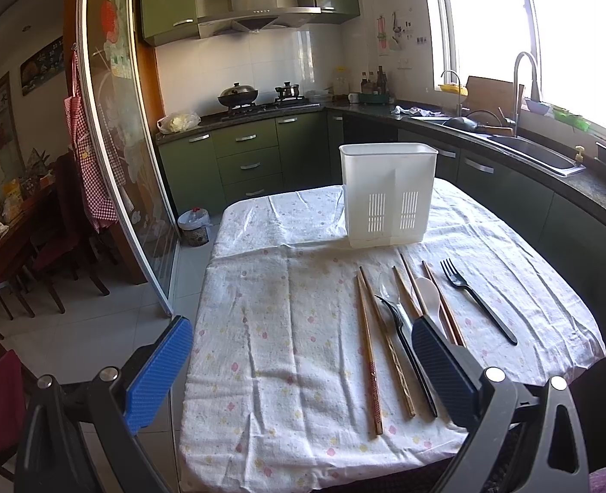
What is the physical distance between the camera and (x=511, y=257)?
1.166ft

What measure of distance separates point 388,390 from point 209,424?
18.3 centimetres

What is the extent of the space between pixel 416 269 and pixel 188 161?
5.912 feet

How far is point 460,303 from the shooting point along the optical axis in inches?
12.03

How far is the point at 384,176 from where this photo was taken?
354mm

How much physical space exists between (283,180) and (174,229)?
0.93m

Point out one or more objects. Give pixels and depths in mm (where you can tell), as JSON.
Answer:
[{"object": "white flowered cloth", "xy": [283, 308], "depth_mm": 338}, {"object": "white plastic utensil holder", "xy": [387, 195], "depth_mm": 372}, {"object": "white spoon", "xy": [430, 299], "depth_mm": 310}, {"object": "separate black fork", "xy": [477, 299], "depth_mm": 297}, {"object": "clear spoon", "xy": [408, 351]}, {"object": "glass sliding door", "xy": [124, 143]}]

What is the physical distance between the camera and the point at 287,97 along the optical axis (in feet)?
6.35

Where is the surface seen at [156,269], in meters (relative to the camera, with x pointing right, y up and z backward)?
(-0.775, -0.123, -1.248)

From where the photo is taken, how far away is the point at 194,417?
0.21m

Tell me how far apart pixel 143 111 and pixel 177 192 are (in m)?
0.68

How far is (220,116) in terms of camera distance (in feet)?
6.24

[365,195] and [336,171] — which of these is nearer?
[365,195]

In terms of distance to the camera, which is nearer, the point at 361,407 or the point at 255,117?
the point at 361,407

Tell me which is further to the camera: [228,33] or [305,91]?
[305,91]

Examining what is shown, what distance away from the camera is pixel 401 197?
37.3cm

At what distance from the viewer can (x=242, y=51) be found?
1.82 m

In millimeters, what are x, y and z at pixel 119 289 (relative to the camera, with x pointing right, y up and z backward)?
(-1253, -297, -1478)
